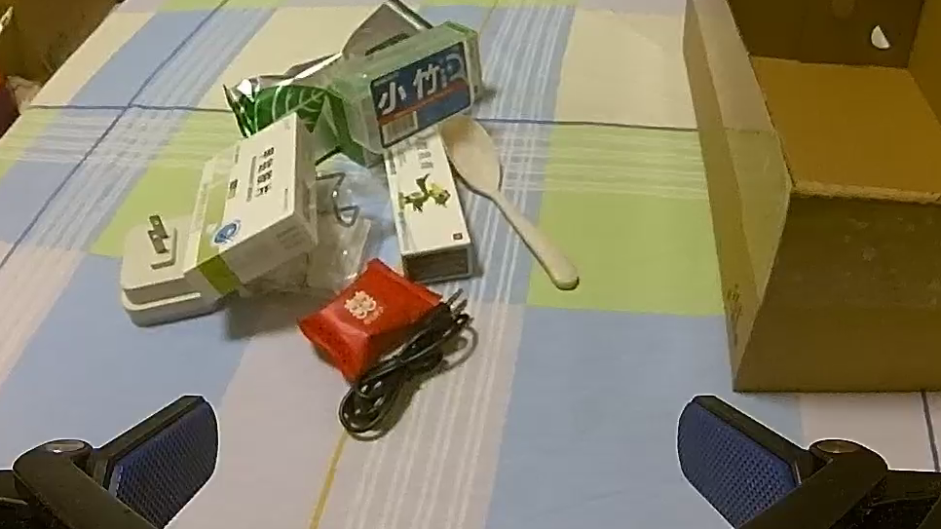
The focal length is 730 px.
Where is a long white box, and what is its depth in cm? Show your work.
Pixel: (434, 211)
Edge pixels: (393, 216), (462, 202)
Apparent size = sqrt((462 - 393)^2 + (216 - 202)^2) = 70 px
Real size ≈ 3.9 cm
Depth = focal length * real size / apparent size = 730 * 3.9 / 70 = 40.7 cm
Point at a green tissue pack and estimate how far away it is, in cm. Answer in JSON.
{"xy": [420, 94], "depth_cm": 44.7}
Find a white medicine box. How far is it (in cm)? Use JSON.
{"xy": [261, 208], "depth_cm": 36.5}
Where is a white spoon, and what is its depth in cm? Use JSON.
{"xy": [474, 159], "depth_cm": 47.5}
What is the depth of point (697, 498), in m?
0.294
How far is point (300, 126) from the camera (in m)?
0.433
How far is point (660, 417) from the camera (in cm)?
32.6
